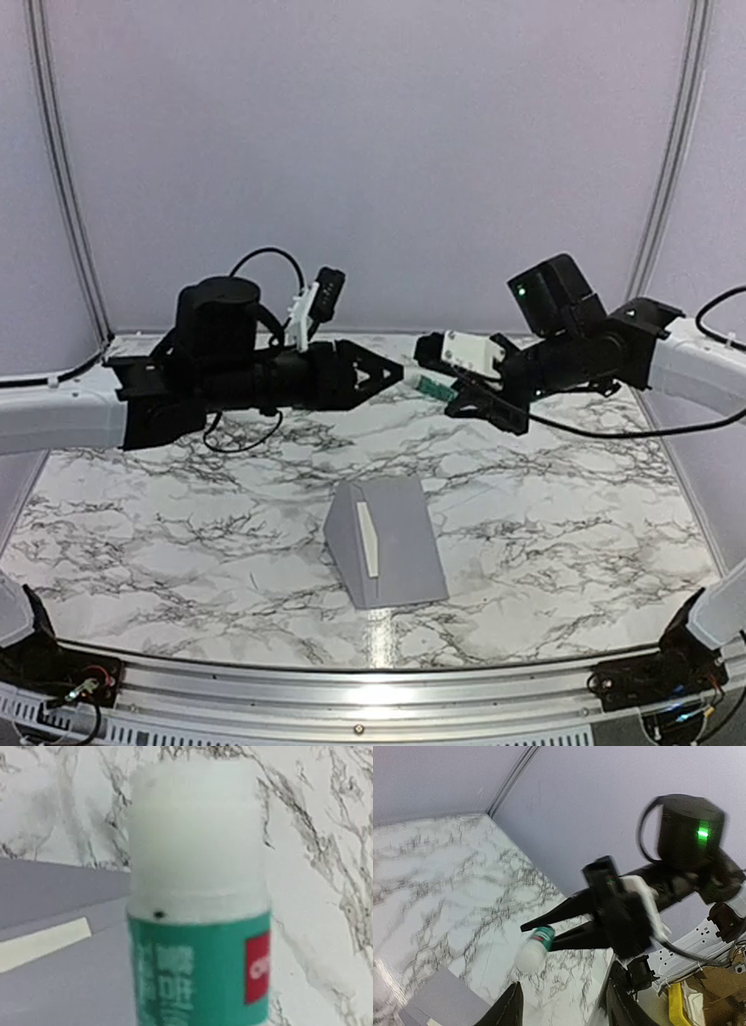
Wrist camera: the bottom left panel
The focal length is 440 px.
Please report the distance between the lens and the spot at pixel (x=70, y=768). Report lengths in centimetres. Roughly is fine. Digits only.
35
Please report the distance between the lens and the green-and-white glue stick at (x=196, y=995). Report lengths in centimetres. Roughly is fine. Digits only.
5
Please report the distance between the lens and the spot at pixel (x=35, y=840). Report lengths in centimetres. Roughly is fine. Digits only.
32
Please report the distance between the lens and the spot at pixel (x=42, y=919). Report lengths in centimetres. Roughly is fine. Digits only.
30
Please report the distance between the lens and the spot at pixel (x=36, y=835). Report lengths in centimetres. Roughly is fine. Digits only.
32
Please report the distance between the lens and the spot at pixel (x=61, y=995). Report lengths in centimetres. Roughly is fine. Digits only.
29
